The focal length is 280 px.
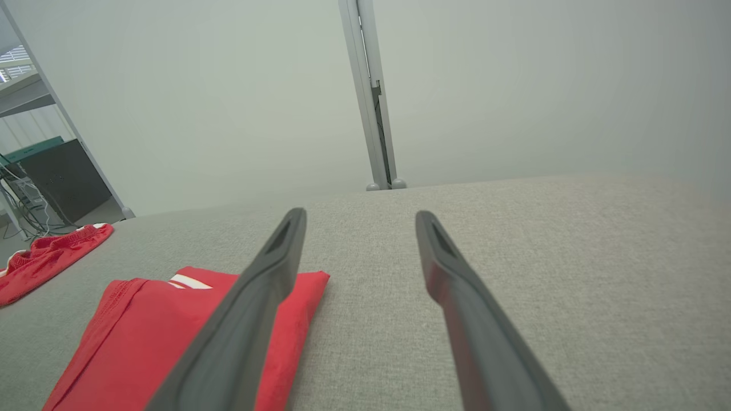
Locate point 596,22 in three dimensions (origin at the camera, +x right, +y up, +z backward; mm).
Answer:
(443, 343, -506)

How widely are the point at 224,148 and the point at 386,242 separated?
2.258 feet

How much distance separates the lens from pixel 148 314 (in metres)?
0.243

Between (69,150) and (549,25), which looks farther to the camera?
(69,150)

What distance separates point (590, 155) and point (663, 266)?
509mm

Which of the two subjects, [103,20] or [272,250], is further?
[103,20]

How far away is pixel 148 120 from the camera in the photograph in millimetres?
817

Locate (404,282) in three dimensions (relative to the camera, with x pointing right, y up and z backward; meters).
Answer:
(0.038, -0.074, -0.259)

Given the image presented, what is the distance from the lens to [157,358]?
214mm

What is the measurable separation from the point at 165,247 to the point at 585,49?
0.835 meters

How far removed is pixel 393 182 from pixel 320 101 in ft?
0.918

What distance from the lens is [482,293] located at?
71mm

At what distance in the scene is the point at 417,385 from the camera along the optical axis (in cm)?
18.3

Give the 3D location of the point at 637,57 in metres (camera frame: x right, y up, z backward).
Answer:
(0.536, 0.285, -0.516)

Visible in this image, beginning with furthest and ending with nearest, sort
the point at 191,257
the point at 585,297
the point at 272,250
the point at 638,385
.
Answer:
the point at 191,257 → the point at 585,297 → the point at 638,385 → the point at 272,250

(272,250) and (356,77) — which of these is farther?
(356,77)

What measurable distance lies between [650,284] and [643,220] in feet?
0.334

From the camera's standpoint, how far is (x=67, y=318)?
31.2 cm

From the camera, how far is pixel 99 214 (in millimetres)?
1756

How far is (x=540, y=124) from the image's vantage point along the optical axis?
616 mm

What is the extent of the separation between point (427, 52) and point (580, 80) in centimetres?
32.1

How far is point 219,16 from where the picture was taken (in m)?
0.631

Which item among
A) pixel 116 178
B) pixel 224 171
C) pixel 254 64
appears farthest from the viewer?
pixel 116 178
